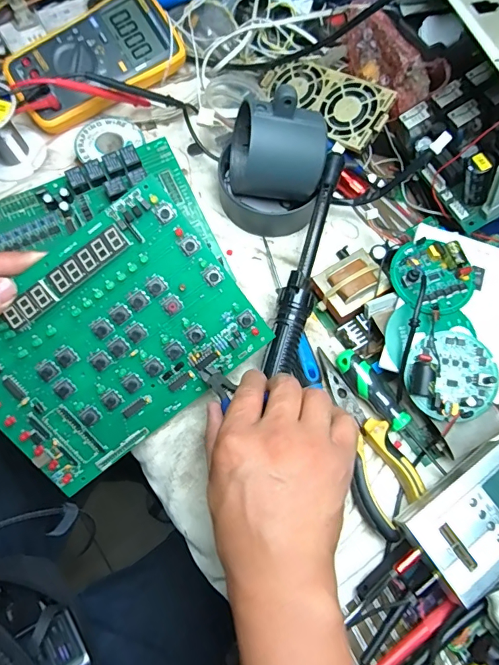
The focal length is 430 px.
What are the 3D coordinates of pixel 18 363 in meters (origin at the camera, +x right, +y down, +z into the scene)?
(-0.180, 0.024, 0.336)

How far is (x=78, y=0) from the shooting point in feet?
1.715

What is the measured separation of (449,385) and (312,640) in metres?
0.214

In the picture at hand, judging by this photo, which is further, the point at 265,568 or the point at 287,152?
the point at 287,152

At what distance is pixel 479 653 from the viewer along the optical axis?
1.007 feet

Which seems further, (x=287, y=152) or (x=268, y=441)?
(x=287, y=152)

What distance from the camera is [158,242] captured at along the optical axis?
33.4cm

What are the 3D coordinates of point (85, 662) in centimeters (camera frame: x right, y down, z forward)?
(-12.3, 24.7, 32.3)

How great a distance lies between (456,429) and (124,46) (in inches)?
19.41

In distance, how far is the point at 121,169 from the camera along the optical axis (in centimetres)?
40.1

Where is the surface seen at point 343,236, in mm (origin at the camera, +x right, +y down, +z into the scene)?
(96, -98, 443)

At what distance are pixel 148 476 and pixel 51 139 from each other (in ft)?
1.209

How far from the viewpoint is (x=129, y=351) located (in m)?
0.345

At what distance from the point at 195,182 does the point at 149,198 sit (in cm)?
15.0

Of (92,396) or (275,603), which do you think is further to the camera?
(92,396)

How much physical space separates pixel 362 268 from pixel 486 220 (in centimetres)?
12.4

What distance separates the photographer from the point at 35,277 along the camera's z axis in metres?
0.324

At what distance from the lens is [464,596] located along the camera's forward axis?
0.297 m

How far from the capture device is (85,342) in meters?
0.340

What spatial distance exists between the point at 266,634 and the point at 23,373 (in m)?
0.251

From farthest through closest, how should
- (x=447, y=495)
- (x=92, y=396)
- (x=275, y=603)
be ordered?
(x=92, y=396), (x=447, y=495), (x=275, y=603)

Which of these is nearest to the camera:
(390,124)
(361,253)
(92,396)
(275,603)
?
(275,603)

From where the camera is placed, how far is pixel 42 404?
0.344 metres
